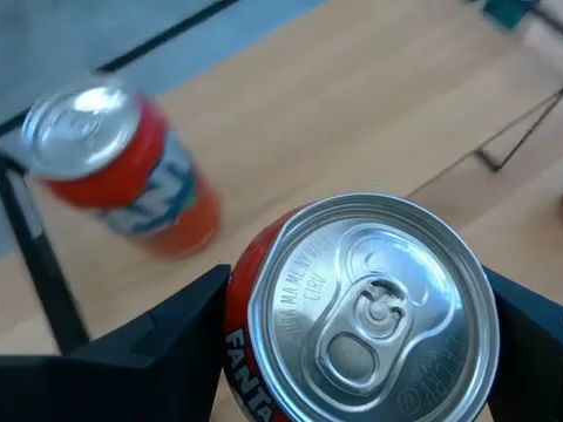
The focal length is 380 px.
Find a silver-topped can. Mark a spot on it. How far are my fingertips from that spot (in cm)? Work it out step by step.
Where the fingertips would meet: at (334, 281), depth: about 11.0 cm
Silver-topped can: at (361, 324), depth: about 7.9 cm
Ahead = object depth - fingertip depth = 7.9 - 11.0 = -3.1 cm
Right of the fingertips: about 0.3 cm
Down from the fingertips: about 0.4 cm
Total distance = sqrt(ahead^2 + right^2 + down^2) = sqrt((-3.1)^2 + 0.3^2 + 0.4^2) = 3.1 cm
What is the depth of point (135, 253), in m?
0.28
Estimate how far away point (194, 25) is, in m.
1.69
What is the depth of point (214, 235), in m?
0.27
